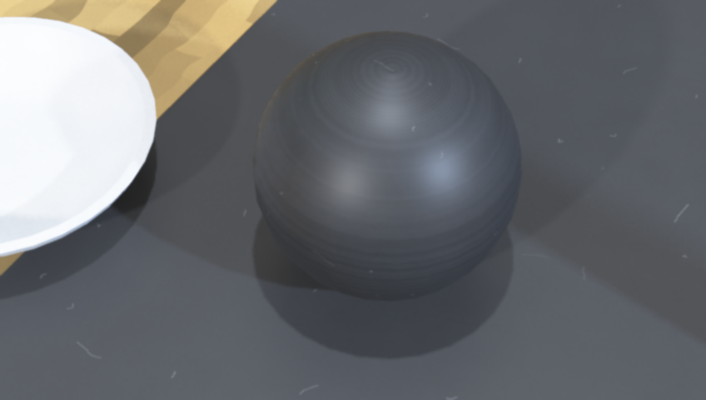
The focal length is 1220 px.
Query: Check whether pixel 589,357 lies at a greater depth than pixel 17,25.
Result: No.
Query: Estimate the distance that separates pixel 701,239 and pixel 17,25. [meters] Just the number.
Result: 0.205
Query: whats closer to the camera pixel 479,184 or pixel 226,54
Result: pixel 479,184
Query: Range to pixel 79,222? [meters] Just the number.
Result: 0.310
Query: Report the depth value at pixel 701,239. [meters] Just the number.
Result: 0.334
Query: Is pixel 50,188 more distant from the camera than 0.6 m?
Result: No.
